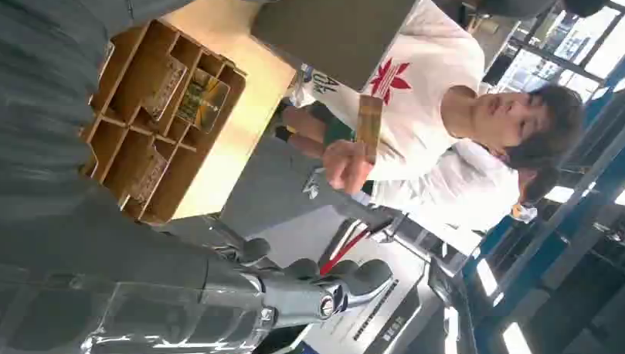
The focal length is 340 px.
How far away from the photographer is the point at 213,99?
34.0 centimetres

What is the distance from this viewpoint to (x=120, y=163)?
0.34m

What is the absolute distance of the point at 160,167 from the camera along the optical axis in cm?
32.4

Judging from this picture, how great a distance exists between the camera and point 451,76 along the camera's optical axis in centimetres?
86.6

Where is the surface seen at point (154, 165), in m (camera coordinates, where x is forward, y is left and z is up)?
(0.328, 0.155, 0.011)

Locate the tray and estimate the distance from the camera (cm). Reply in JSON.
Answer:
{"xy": [102, 142], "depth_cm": 32.0}

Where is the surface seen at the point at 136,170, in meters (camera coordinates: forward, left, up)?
(0.335, 0.177, 0.007)

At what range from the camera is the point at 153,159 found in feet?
1.08

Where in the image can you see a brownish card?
(368, 120)

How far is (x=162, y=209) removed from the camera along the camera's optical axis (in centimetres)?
38.4

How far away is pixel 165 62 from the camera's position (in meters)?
0.30

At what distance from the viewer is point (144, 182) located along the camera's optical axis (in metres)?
0.33
